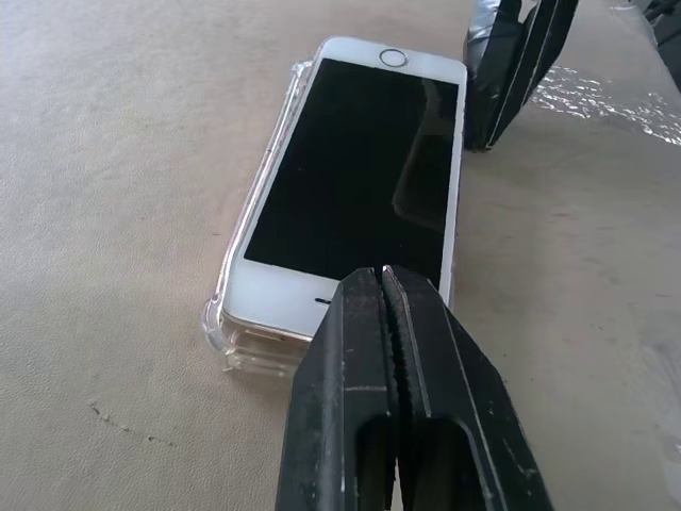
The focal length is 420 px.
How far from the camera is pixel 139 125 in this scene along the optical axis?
0.142 meters

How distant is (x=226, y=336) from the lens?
101 mm

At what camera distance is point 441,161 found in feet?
0.440

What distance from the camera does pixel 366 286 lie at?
8.7cm

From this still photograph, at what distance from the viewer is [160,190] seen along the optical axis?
128mm

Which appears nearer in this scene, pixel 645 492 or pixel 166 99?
pixel 645 492

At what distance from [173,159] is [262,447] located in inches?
3.69

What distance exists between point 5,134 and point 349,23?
15.1cm

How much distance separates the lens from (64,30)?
165 millimetres

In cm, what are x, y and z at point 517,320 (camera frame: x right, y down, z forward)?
(5.1, 1.9, 12.1)

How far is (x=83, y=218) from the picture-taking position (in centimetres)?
11.8

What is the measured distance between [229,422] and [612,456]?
0.308 feet

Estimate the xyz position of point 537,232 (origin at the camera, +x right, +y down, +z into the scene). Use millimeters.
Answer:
(67, -8, 142)

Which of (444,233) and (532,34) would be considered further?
(532,34)

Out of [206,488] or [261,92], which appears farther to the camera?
[261,92]

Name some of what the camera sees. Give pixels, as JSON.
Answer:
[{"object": "clear plastic phone case", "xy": [247, 346]}]

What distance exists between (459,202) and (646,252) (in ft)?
0.223

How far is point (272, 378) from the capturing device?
0.102 meters
